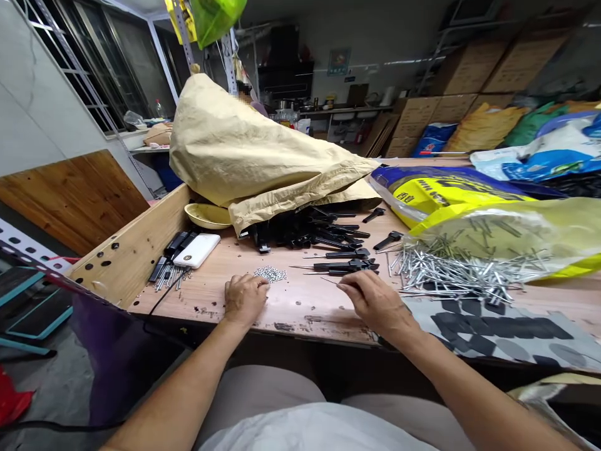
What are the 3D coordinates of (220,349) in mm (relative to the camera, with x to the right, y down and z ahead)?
(-122, 250, 282)

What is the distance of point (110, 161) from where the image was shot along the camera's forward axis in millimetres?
938

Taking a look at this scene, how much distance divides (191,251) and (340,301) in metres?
0.375

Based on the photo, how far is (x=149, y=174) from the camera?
1673 mm

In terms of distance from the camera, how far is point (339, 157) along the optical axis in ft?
1.566

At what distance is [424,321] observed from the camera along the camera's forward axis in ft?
1.372

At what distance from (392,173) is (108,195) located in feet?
4.904

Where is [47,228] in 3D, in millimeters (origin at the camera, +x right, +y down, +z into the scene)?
(-1150, 20, 658)

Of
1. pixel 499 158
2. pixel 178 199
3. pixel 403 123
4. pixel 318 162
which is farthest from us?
pixel 403 123

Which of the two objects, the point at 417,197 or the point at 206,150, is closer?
the point at 206,150

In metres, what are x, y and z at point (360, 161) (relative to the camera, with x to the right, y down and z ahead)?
(0.133, -0.202, 0.509)

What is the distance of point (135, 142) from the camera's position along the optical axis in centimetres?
140.7

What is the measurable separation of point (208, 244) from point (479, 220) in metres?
0.804

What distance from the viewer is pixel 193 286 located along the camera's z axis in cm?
41.2

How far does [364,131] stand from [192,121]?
3.570 m

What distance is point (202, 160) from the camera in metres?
0.486

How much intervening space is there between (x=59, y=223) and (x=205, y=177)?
905 millimetres

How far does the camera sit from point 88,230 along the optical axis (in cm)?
83.3

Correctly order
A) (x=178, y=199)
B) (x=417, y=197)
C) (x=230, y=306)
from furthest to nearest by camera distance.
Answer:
(x=417, y=197) > (x=178, y=199) > (x=230, y=306)

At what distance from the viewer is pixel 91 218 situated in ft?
2.776

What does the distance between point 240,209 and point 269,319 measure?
33.3 centimetres

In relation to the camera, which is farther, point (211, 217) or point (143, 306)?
point (211, 217)
